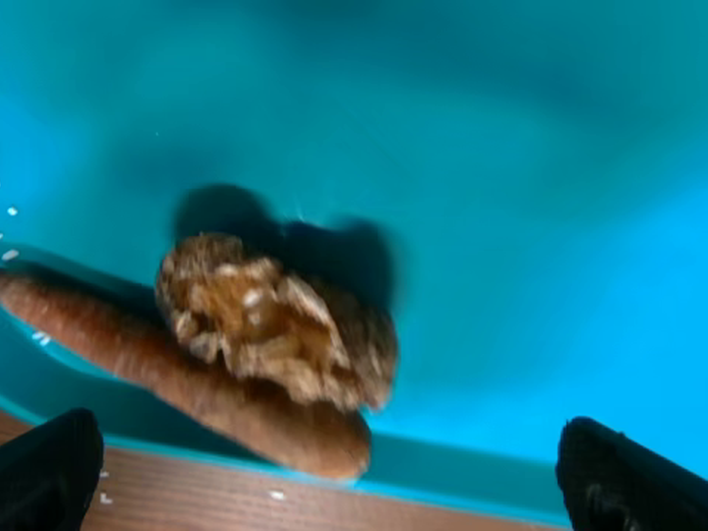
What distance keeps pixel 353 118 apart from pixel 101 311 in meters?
0.091

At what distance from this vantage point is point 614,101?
0.117 metres

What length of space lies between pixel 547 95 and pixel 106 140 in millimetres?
110

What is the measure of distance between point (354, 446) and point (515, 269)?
0.071m

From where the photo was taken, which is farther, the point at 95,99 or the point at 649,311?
the point at 649,311

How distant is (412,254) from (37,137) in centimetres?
10.4

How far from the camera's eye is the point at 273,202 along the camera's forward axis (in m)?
0.129

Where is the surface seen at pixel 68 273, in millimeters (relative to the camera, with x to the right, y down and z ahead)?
(-86, 2, 139)

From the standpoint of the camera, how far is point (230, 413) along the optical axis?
0.137 m

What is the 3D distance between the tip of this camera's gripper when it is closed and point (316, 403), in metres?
0.044

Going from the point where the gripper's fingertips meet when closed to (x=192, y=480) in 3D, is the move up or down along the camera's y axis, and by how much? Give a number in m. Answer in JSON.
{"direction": "down", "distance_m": 0.054}

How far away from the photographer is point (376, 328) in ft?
0.420

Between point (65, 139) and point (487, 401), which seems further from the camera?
point (487, 401)

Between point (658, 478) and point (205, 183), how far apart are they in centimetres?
11.3

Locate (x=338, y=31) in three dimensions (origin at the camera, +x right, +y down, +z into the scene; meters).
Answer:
(-0.004, -0.053, 0.109)

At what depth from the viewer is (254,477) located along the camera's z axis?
191mm

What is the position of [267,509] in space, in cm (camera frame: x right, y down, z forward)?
(-3.7, 10.4, 20.1)

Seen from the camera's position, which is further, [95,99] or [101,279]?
[101,279]

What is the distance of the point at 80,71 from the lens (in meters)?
0.112

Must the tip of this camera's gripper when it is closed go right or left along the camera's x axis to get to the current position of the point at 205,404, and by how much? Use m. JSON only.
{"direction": "left", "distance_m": 0.037}

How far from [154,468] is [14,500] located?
13.4 cm

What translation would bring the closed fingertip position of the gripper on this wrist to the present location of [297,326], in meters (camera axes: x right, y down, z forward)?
(-0.009, -0.018, 0.028)

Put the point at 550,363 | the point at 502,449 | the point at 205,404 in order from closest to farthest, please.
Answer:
the point at 205,404 → the point at 550,363 → the point at 502,449

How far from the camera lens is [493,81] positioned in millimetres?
114

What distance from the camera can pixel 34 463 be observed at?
0.237 ft

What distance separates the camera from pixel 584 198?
0.129 m

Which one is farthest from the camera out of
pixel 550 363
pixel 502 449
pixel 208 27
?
pixel 502 449
